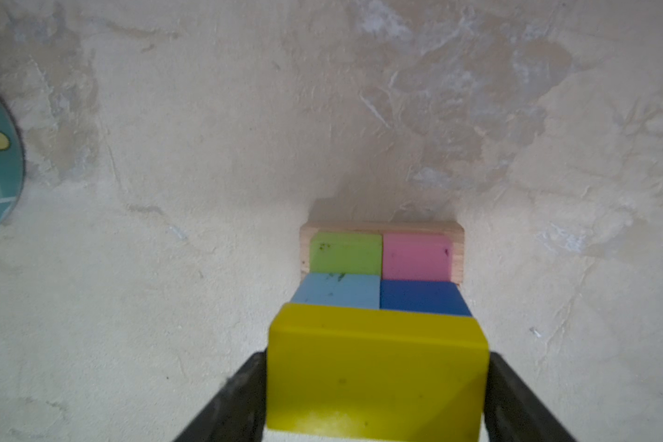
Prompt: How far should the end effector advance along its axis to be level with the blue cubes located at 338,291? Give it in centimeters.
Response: 2.4 cm or so.

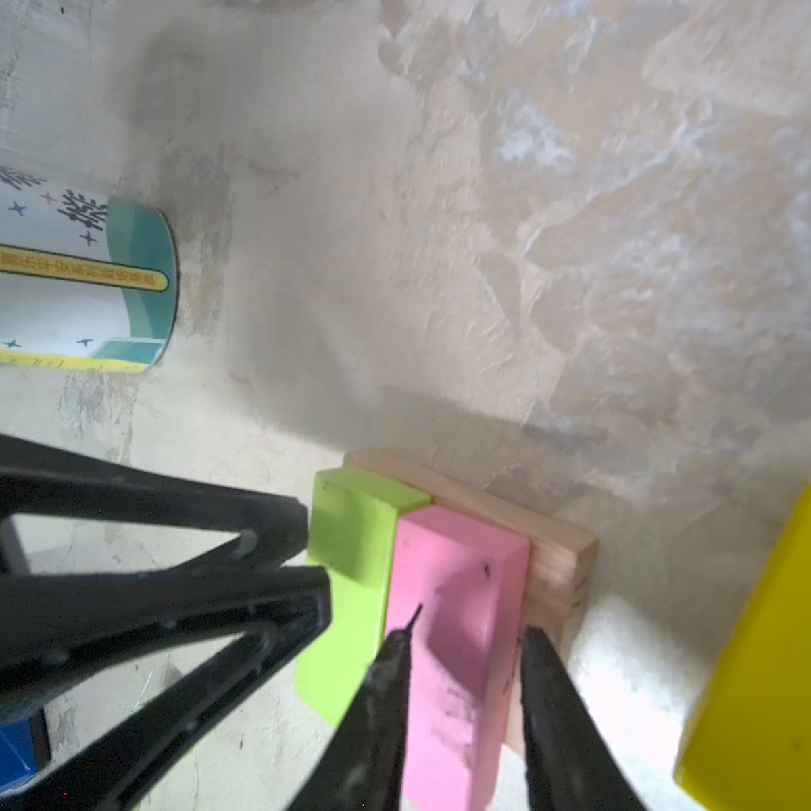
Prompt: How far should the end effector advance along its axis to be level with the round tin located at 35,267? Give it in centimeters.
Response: 12.1 cm or so.

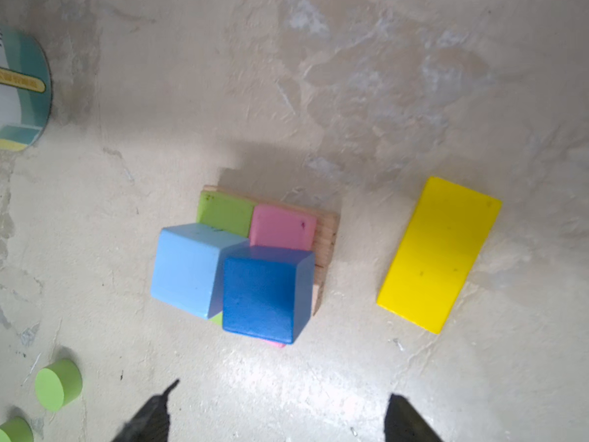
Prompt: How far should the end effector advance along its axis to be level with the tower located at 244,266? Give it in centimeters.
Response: 4.7 cm or so.

